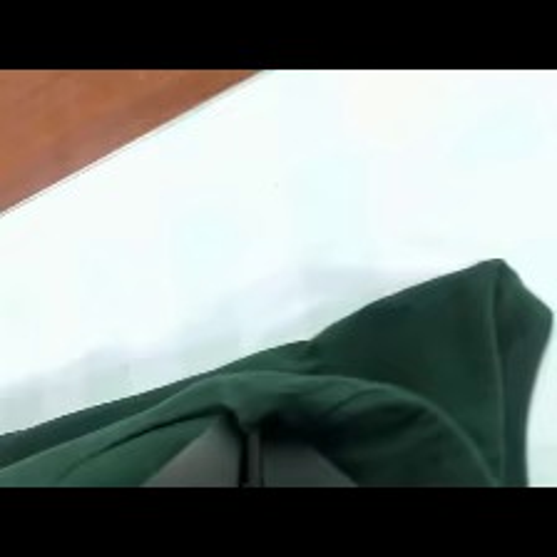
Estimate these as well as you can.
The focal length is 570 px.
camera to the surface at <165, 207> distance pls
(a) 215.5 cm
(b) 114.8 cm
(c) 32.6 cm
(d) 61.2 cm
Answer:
(c) 32.6 cm
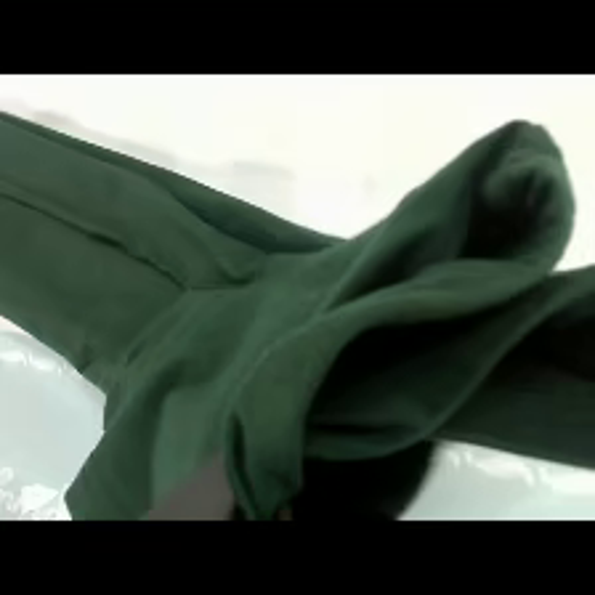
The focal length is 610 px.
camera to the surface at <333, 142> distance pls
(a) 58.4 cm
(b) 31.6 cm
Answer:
(b) 31.6 cm
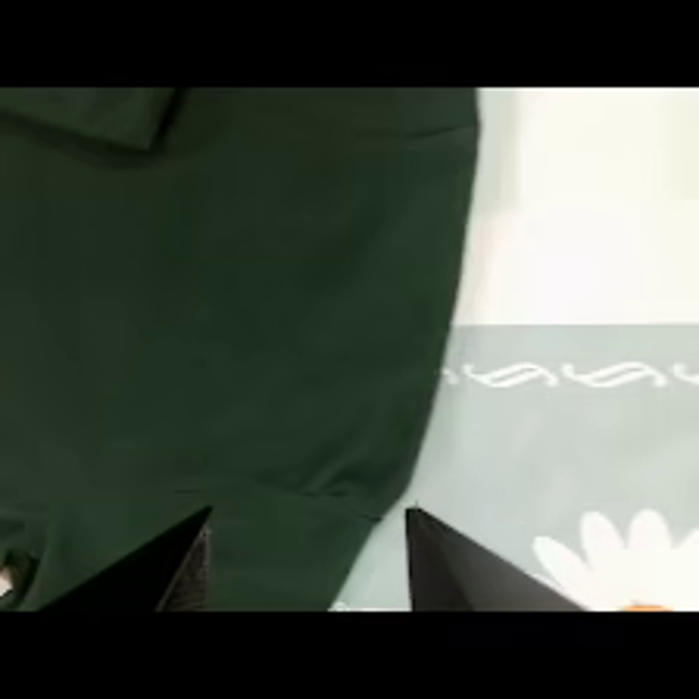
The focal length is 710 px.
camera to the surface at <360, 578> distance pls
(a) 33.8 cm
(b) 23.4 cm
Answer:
(a) 33.8 cm
